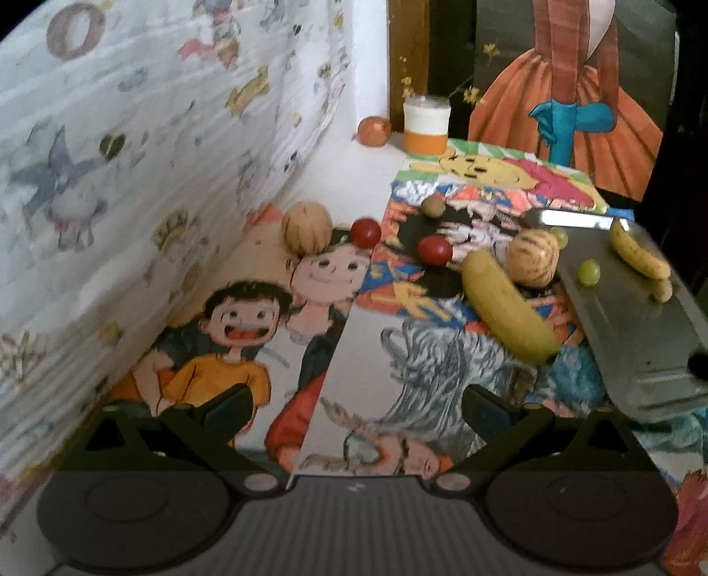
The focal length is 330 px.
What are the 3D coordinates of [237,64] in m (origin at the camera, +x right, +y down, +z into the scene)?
(-0.097, -0.198, 0.200)

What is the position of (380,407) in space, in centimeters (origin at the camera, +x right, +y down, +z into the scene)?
(1.5, 6.2, 19.9)

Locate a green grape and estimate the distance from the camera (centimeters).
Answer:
(588,270), 27.2 centimeters

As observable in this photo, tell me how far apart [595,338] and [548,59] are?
2.562ft

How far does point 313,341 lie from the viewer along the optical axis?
0.243 meters

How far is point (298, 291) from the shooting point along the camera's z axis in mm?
285

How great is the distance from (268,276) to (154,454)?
25.0 cm

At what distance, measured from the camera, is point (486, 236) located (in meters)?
0.348

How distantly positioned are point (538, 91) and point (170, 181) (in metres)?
0.874

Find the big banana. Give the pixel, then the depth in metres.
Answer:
(507, 305), 0.230 metres

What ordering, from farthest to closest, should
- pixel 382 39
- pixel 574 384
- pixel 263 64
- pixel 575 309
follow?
pixel 382 39
pixel 575 309
pixel 263 64
pixel 574 384

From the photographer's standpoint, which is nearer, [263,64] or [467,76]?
[263,64]

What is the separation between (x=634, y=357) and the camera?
0.213 meters

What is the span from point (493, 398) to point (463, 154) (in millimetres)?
564

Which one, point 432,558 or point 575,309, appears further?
point 575,309

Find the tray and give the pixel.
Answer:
[632,328]

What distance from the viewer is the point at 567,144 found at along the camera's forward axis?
0.683 meters

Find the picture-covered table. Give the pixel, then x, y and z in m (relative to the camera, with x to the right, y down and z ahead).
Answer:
(354, 350), at (-0.002, 0.030, 0.231)

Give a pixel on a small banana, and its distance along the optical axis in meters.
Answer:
(636, 254), 0.282 meters

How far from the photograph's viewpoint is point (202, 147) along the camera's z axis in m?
0.201

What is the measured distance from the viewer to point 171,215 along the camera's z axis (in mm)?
189

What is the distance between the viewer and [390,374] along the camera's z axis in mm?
216

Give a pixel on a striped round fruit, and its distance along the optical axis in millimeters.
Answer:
(531, 257), 256 millimeters
